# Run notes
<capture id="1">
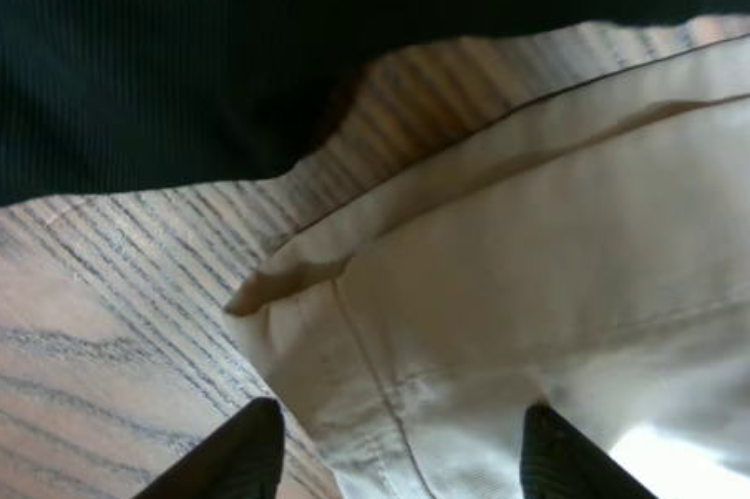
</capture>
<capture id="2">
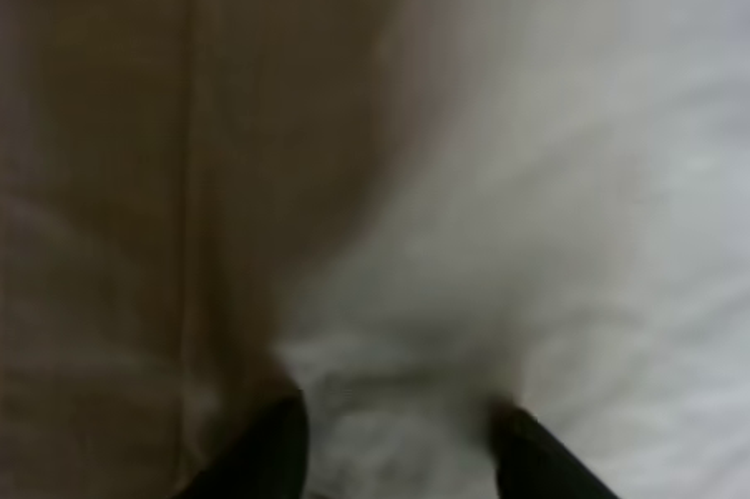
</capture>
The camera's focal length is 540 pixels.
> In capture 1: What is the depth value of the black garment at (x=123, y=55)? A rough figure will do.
8 centimeters
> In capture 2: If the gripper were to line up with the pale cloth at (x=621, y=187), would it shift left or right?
Right
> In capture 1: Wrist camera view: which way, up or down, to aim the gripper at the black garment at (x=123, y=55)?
Up
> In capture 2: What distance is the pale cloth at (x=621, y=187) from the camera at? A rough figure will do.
10 centimeters
